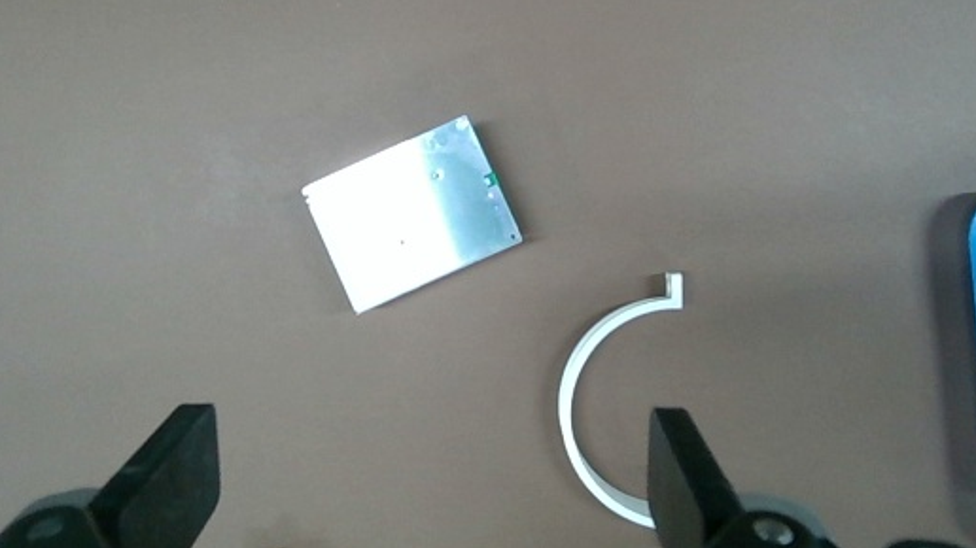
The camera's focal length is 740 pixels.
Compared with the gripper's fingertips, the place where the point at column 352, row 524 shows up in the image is lower.
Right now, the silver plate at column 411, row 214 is 36.0 centimeters from the gripper tips.
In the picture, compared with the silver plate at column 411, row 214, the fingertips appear lower.
